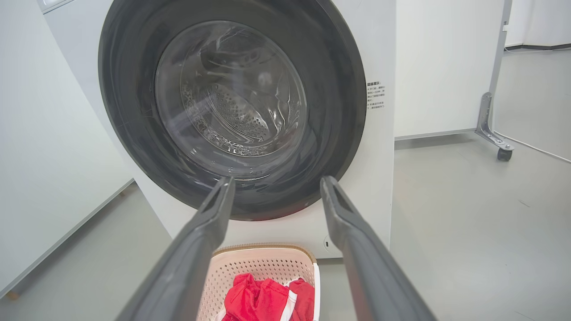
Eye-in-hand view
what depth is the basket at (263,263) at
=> Approximately 54.6 centimetres.
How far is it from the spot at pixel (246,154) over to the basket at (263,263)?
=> Approximately 27.3 centimetres.
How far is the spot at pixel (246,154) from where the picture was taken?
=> Approximately 50.5 centimetres.
